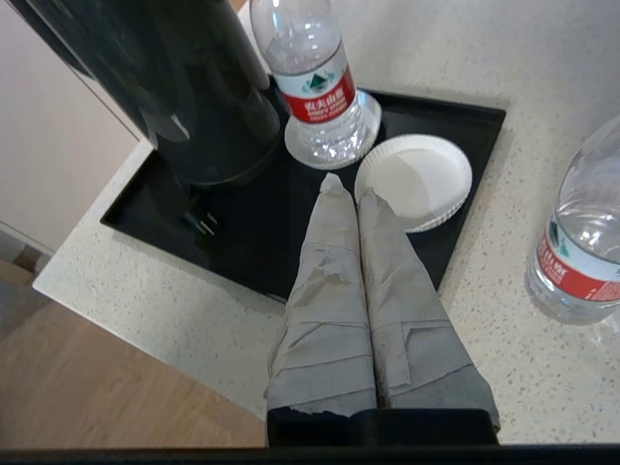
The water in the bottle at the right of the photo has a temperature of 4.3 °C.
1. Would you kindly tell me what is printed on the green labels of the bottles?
The bottle labels are actually red and white rather than green, and the nearer one to the tray shows Chinese characters.
2. What is the distance between the camera and the surface at (333, 108)?
37 centimetres.
3. I need to know if the surface at (334, 46) is closer than 20 centimetres to the camera.
Nope.
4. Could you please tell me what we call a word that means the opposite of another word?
An antonym
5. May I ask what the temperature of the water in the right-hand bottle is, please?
4.3 °C
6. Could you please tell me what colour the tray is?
The tray is black.
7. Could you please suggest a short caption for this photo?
Gripper reaching over a drinks tray
8. how much farther is the surface at (25, 135) compared to the spot seen at (414, 177)
87 centimetres.
